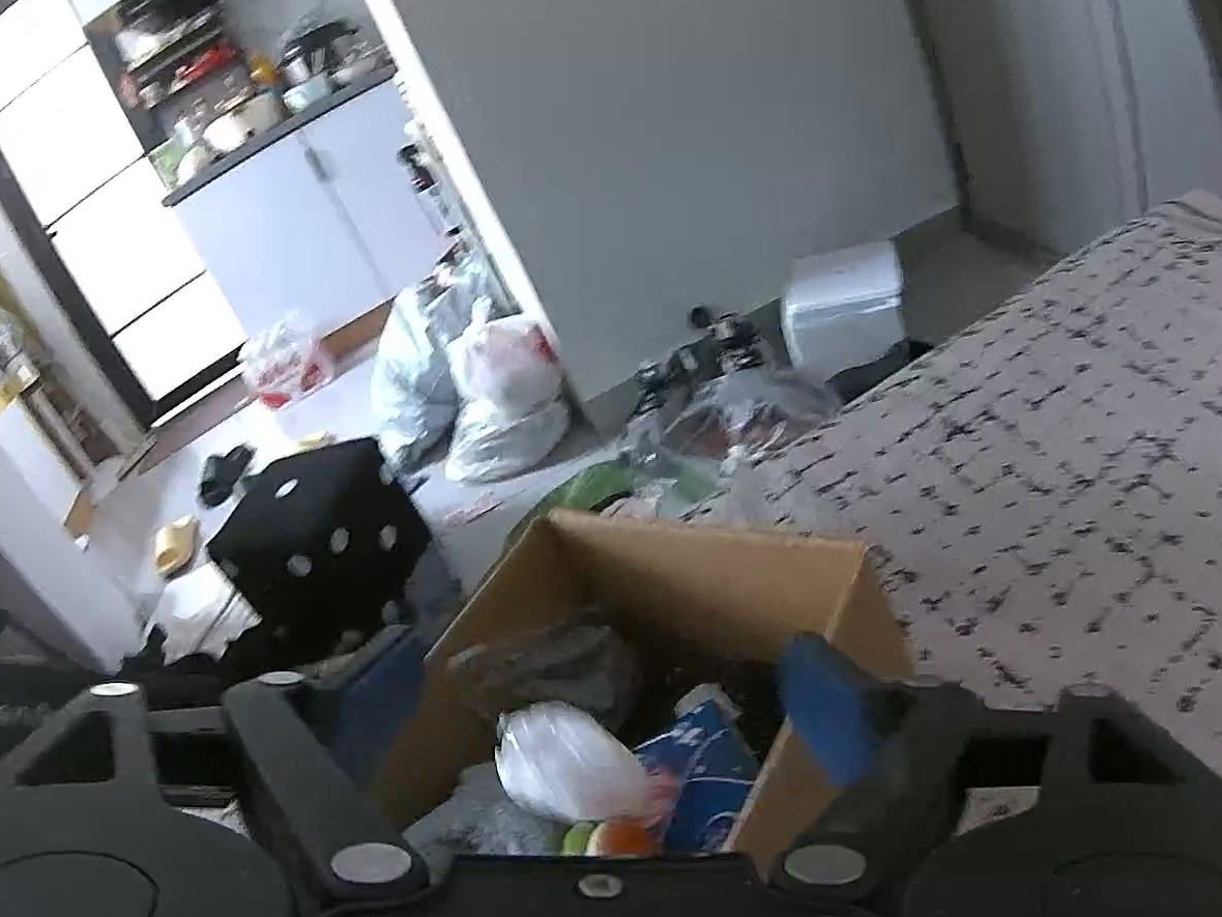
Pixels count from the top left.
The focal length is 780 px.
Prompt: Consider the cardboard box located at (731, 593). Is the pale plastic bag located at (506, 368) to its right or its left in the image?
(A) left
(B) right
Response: A

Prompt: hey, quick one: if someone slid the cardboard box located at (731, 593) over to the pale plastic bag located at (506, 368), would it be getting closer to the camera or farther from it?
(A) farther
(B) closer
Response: A

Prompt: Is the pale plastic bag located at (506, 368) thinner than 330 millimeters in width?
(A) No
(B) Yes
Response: B

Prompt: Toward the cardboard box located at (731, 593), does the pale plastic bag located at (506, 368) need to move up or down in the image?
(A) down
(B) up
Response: A

